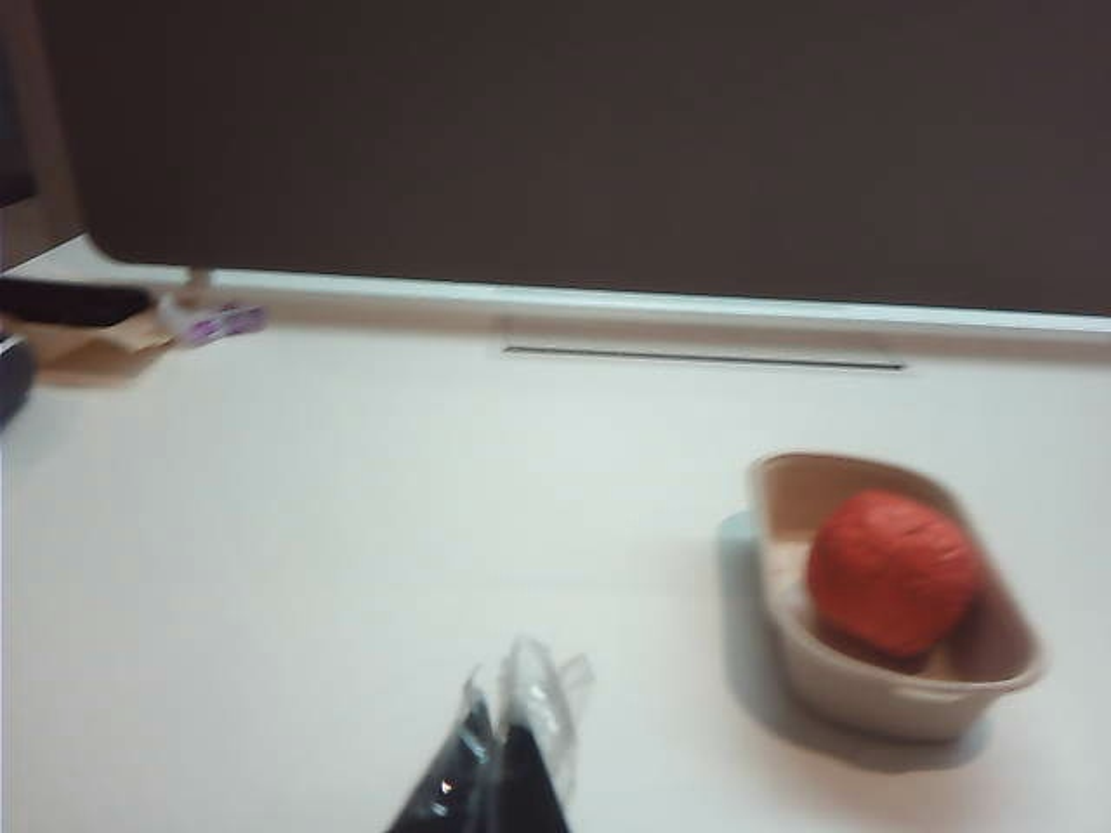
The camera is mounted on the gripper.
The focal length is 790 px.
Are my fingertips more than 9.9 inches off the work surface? No
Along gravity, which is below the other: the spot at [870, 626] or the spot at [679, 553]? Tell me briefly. The spot at [679, 553] is lower.
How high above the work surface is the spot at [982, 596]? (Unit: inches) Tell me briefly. It's 1.6 inches up.
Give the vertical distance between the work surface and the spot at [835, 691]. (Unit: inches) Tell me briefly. It's 1.2 inches up.
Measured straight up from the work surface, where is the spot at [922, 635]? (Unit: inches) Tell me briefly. It's 1.3 inches up.
